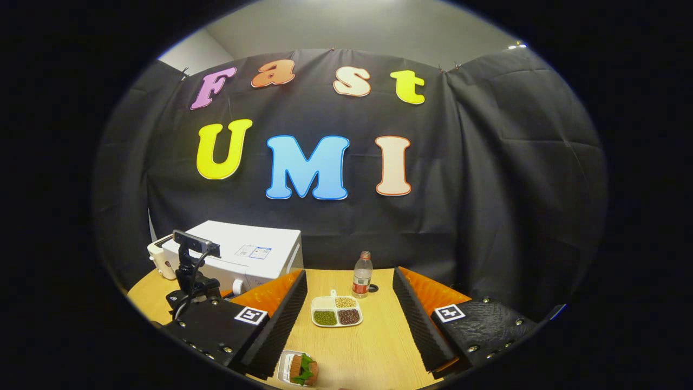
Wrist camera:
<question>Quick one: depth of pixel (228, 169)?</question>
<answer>620 mm</answer>
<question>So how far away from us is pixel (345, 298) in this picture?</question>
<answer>504 mm</answer>
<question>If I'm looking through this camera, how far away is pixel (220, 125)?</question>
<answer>583 mm</answer>
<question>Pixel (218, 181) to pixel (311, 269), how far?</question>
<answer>621 mm</answer>
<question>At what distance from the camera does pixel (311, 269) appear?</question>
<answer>691 mm</answer>
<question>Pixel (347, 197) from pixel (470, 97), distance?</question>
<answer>868 mm</answer>
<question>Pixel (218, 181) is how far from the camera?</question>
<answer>627 mm</answer>
